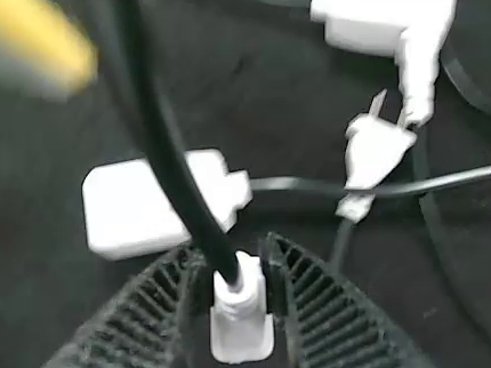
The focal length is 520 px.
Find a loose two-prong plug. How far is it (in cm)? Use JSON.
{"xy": [378, 146], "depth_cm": 20.5}
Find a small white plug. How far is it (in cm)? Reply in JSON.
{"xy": [238, 314], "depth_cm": 12.2}
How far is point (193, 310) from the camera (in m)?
0.108
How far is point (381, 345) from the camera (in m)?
0.093
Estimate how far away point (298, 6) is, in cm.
24.4
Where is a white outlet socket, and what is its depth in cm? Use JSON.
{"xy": [144, 212], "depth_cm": 18.3}
